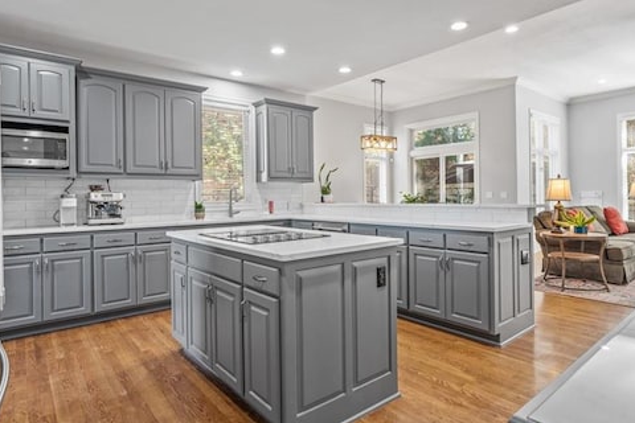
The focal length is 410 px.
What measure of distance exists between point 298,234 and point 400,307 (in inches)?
61.8

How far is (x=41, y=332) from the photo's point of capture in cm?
383

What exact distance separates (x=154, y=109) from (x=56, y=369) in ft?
9.10

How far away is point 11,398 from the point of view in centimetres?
261

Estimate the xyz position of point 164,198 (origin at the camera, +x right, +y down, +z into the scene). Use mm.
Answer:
(-1865, -162, 5045)

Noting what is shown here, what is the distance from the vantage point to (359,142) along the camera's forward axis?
25.1 feet

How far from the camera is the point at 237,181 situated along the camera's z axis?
571 centimetres

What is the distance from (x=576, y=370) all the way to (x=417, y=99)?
24.6ft

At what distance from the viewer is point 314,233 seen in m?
2.89

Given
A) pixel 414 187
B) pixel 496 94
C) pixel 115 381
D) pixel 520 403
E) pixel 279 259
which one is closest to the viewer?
pixel 279 259

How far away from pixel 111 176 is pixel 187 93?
131cm

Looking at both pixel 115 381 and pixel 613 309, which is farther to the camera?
pixel 613 309

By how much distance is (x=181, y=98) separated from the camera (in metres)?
4.81

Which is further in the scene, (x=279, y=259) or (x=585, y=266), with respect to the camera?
(x=585, y=266)

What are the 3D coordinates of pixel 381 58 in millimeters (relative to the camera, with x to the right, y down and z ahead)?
(760, -1808, 4694)

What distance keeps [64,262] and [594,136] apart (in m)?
8.85

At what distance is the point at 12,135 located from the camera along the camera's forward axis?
147 inches

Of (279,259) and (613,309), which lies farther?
(613,309)

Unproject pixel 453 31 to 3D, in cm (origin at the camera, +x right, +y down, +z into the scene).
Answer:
(132, -176, 384)

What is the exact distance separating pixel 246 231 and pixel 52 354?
182 centimetres

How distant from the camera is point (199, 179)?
5.03 metres

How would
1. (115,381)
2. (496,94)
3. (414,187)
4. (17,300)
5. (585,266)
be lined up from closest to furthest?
(115,381)
(17,300)
(585,266)
(496,94)
(414,187)

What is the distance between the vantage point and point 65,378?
2877 mm
